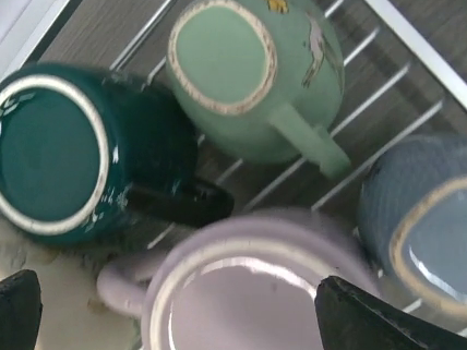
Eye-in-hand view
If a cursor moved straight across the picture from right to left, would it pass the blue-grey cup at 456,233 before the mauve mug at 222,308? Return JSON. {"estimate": "yes"}
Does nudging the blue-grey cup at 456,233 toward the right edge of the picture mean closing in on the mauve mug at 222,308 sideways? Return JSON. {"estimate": "no"}
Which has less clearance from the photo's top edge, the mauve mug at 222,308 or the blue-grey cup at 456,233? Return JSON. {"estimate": "the blue-grey cup"}
